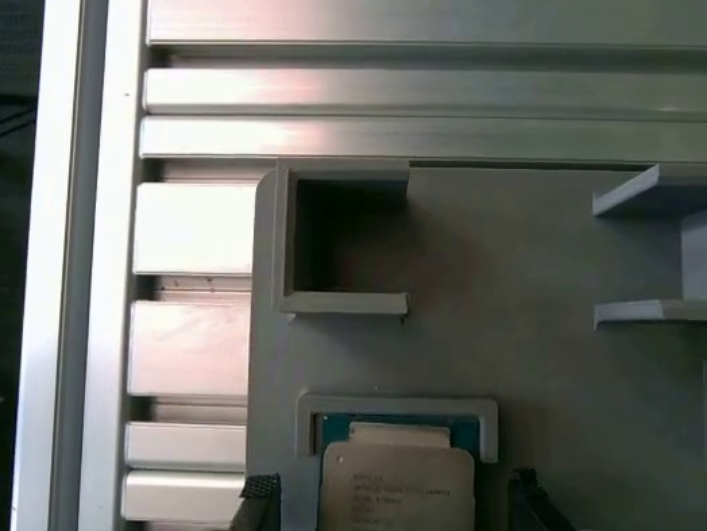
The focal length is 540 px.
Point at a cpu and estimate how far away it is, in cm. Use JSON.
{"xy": [397, 523], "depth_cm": 14.8}
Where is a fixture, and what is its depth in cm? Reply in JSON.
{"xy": [540, 356], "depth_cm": 16.6}
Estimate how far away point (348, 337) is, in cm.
16.8
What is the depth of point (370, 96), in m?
0.18
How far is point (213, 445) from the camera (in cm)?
17.4
